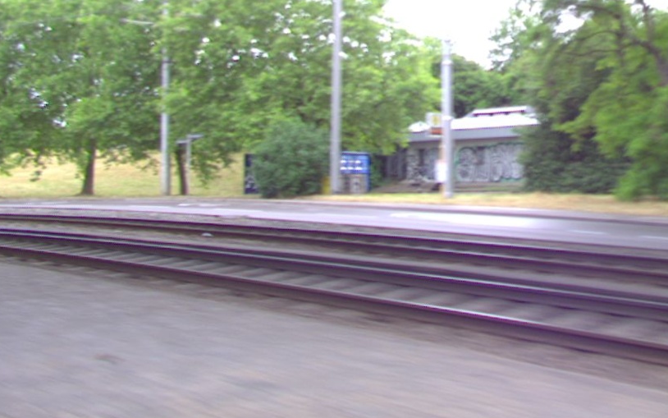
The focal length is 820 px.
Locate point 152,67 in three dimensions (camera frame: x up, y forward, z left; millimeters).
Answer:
(7517, 46658, 9598)

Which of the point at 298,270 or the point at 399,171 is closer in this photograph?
the point at 298,270

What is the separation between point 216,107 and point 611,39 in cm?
1938

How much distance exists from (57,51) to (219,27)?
38.2 ft

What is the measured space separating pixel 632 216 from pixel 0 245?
1626 cm

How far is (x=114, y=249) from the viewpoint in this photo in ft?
54.4

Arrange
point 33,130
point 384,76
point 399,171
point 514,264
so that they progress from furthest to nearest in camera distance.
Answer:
point 399,171
point 33,130
point 384,76
point 514,264

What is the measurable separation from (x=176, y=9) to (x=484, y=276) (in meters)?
33.9

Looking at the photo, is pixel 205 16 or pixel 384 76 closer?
pixel 384 76

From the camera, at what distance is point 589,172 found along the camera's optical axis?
132 ft

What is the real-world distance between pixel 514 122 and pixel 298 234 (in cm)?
3243

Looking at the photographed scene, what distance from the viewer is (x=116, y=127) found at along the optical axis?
52097mm

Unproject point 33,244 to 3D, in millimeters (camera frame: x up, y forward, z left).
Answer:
(-689, 19164, 6272)

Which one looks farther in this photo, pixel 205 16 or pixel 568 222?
pixel 205 16

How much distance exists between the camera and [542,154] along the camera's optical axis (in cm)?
4271

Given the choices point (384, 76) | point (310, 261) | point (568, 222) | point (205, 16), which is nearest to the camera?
point (310, 261)

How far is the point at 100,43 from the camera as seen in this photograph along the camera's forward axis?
48.5 m

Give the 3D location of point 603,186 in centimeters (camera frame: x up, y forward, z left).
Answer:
(98, 3873, -1318)

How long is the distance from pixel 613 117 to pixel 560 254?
1821 centimetres

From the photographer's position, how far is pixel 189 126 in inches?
1740

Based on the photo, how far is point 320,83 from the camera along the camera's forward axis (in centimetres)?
4014

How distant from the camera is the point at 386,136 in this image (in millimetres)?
42548

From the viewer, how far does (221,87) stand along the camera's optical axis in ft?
141
